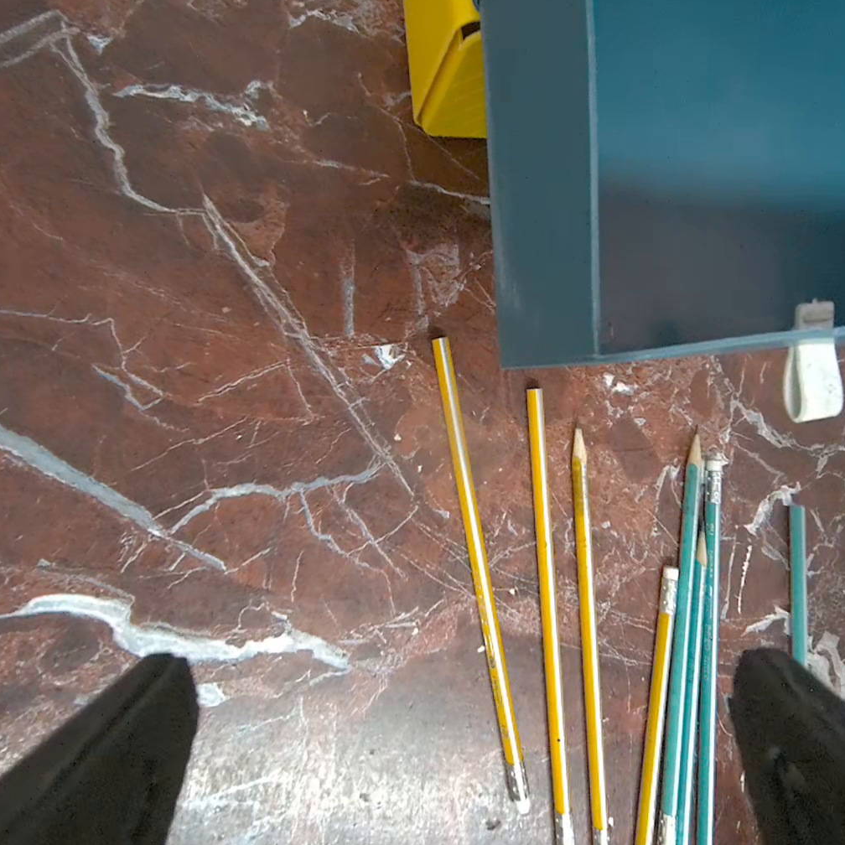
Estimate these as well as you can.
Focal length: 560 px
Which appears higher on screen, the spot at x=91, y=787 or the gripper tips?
The gripper tips.

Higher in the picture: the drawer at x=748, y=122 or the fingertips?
The drawer at x=748, y=122.

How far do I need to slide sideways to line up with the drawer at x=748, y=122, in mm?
107mm right.

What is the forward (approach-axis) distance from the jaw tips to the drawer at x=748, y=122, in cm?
About 16.3cm.

